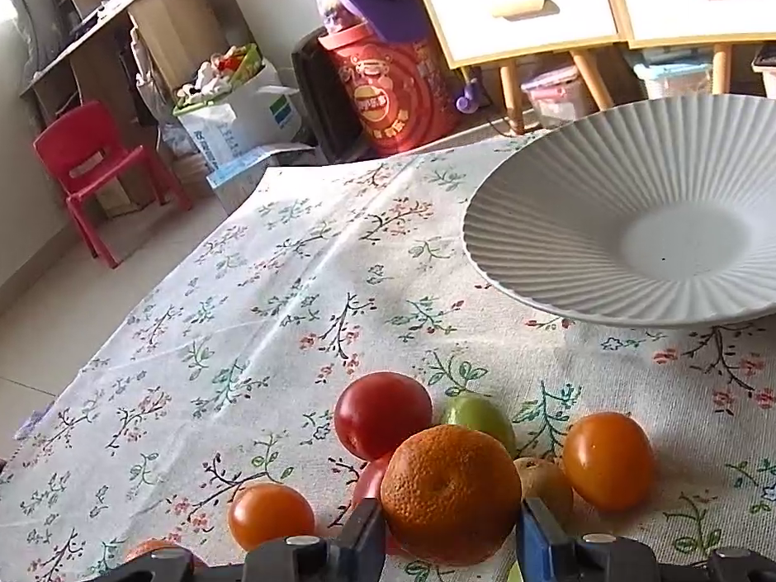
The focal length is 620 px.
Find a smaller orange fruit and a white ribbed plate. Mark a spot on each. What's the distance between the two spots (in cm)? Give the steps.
Smaller orange fruit: at (608, 459), depth: about 18.8 cm
White ribbed plate: at (685, 210), depth: about 29.8 cm
Difference in the image plane: about 13.4 cm
Depth difference = 29.8 - 18.8 = 11.0 cm
Straight-line distance = sqrt(difference in the image plane^2 + depth difference^2) = sqrt(13.4^2 + 11.0^2) = 17.3 cm
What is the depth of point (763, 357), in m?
0.218
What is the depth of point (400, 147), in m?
1.415
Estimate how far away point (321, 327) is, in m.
0.343
